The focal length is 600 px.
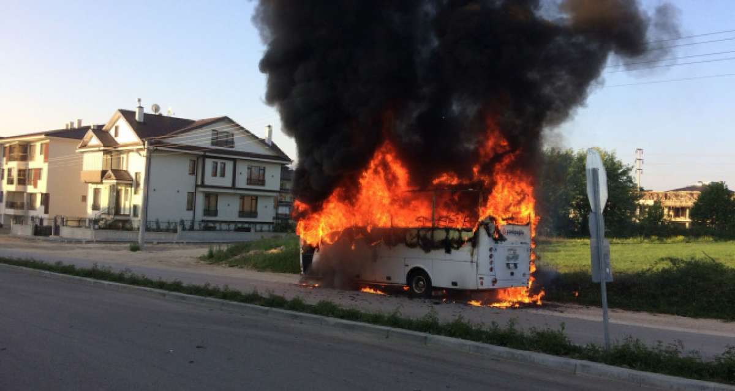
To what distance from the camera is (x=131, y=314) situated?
10.7m

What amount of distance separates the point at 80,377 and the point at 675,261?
1460cm

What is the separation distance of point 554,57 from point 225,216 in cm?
3834

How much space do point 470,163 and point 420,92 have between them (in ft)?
7.43

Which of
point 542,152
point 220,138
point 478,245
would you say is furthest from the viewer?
point 220,138

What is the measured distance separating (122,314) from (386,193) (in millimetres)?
7698

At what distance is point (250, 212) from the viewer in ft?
167

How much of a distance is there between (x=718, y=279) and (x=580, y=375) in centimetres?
852

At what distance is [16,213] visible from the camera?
2355 inches

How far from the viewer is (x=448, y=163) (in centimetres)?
1573

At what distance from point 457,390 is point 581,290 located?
9.84 metres

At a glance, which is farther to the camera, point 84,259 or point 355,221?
point 84,259

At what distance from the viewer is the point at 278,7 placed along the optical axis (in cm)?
1659

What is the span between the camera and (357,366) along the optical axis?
730 centimetres

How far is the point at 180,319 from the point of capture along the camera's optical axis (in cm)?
1044

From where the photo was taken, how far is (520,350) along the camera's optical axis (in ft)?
26.9

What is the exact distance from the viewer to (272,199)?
5234 cm

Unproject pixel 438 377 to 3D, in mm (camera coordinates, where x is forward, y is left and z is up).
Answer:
(6957, -826, -2106)

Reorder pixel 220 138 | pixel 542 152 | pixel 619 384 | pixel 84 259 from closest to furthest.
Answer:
pixel 619 384 < pixel 542 152 < pixel 84 259 < pixel 220 138

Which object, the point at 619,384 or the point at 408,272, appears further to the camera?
the point at 408,272

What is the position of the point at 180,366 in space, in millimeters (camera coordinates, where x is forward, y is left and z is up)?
(6844, 2124, -1946)

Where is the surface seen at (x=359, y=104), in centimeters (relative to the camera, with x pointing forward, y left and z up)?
(1543, 20, 234)
